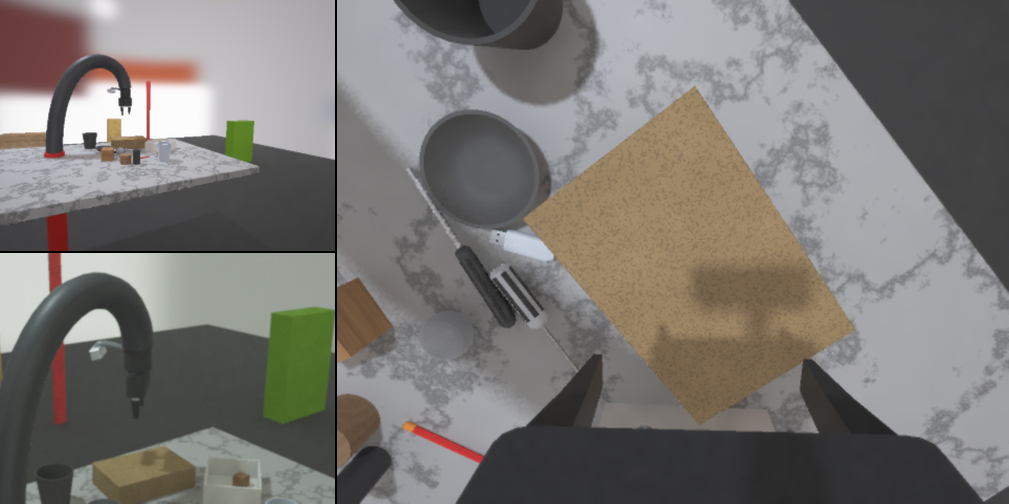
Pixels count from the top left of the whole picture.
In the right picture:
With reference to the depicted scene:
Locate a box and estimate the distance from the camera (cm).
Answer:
(691, 260), 28.6 cm

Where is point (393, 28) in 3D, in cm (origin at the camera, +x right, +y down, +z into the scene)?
(-20.0, -16.0, 29.1)

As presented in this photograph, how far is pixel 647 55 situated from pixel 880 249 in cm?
24.7

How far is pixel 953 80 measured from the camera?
1.006 meters

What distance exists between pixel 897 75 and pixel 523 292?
105.8 cm

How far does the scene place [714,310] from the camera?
0.297m

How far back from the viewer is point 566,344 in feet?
1.200

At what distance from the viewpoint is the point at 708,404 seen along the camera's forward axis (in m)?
0.320

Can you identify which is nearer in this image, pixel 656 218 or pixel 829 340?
pixel 656 218

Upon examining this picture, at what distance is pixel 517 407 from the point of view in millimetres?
384

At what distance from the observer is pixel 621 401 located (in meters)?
0.384

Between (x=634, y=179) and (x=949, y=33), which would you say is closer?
(x=634, y=179)

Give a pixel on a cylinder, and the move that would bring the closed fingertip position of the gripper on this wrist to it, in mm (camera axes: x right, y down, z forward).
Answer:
(354, 425), offset (-290, 106, 203)

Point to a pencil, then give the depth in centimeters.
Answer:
(443, 442), 38.6 centimeters

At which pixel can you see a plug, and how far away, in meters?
[521, 244], 0.330 meters

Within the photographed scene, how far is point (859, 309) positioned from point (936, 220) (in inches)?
3.78

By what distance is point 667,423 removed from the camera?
14.27 inches

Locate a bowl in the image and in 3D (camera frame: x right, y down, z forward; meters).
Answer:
(479,168), at (-0.151, -0.065, 0.316)

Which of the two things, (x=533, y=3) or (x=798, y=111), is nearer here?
(x=533, y=3)

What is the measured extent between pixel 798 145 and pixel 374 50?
1.057 feet

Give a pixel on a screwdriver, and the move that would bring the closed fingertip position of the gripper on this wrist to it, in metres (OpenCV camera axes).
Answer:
(523,302), offset (-0.133, -0.004, 0.181)

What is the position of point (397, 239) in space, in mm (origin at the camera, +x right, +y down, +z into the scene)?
(-227, -10, 335)

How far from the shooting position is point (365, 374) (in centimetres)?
37.1
